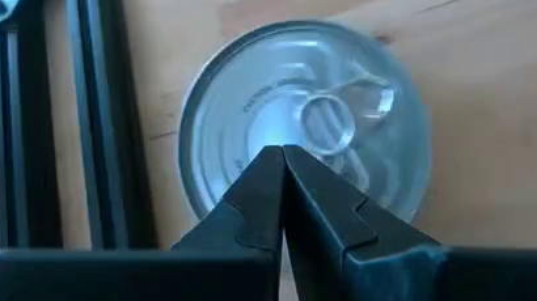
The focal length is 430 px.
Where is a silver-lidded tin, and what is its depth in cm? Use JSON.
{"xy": [305, 87], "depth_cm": 14.5}
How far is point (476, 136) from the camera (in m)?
0.151
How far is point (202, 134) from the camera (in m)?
0.159
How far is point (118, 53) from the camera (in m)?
0.212
